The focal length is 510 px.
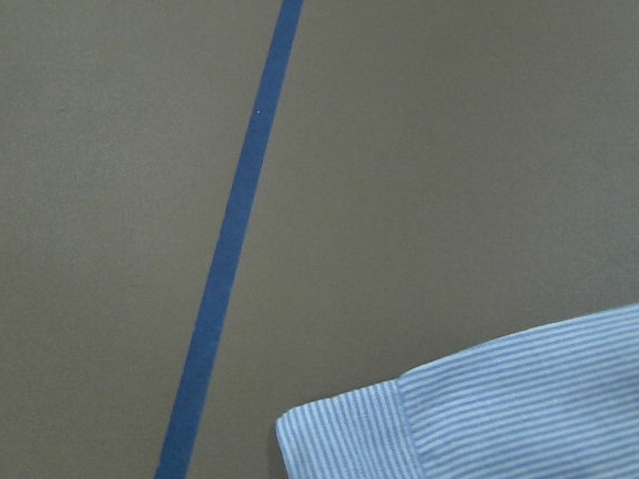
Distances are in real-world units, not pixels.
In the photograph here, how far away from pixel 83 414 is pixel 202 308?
0.053 meters

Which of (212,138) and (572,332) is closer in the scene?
(572,332)

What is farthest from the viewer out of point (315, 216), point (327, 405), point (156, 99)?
point (156, 99)

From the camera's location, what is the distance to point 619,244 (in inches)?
7.99

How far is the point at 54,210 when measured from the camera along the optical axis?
0.205 m

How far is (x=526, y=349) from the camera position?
7.19 inches

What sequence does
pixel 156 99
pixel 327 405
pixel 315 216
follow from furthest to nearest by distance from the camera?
pixel 156 99
pixel 315 216
pixel 327 405

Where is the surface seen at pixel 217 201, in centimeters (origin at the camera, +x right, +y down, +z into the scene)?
(-4.1, -1.5, 20.8)

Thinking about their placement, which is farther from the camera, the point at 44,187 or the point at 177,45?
the point at 177,45

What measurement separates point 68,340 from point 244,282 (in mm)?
65

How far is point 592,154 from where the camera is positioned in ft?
0.724

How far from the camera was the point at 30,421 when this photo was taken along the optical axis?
0.565 feet

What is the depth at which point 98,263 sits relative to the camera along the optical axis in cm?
19.6

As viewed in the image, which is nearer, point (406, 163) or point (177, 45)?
point (406, 163)

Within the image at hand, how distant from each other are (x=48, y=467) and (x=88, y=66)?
16.8 centimetres

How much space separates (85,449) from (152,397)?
2.6 centimetres

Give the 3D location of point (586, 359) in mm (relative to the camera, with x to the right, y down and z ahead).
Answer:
(96, 43, 181)

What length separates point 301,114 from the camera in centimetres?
22.6

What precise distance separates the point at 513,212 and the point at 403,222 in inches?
1.80

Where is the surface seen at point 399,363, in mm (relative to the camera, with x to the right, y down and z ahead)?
(29, 44, 182)

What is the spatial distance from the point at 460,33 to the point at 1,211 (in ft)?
0.713

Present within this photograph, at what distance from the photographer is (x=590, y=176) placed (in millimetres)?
216

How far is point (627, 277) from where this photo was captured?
0.197 m
